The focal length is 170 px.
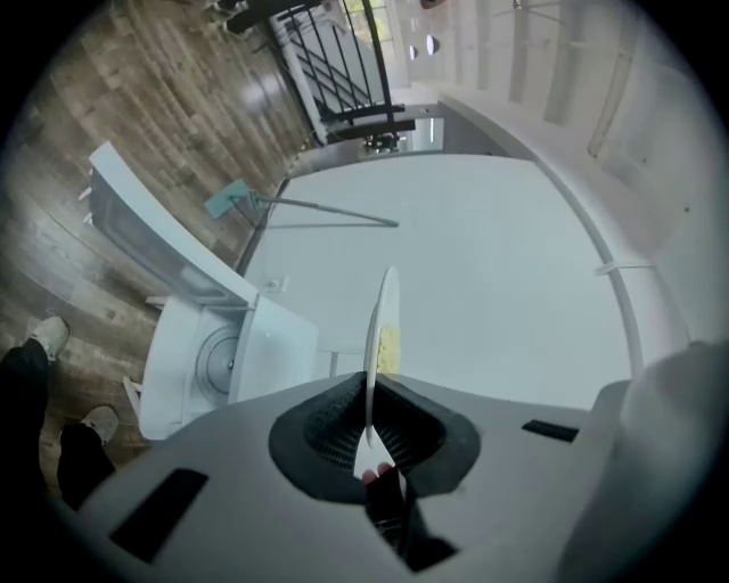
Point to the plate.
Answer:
[383,325]

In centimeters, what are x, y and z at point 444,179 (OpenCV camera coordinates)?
(44.9, -64.6, 84.4)

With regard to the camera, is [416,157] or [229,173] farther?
[416,157]

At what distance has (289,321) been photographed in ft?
1.319

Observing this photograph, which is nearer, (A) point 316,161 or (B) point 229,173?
(B) point 229,173

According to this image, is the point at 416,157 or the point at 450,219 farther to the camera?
the point at 416,157

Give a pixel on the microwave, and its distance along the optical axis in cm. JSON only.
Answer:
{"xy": [245, 352], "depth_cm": 26.9}

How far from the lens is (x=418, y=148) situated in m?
3.464

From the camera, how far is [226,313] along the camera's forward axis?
1.258ft

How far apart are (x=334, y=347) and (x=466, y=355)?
435 mm

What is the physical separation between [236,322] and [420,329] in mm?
577

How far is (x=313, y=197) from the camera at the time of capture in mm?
1009

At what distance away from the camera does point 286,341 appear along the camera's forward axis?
0.384 meters

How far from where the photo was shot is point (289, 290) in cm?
72.0

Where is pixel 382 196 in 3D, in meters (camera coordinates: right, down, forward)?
(0.082, -0.517, 0.870)

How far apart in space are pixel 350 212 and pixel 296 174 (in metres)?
1.237

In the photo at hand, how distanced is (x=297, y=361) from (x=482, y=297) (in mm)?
626

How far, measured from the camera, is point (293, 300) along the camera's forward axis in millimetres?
695

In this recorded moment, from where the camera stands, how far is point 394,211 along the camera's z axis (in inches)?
31.56
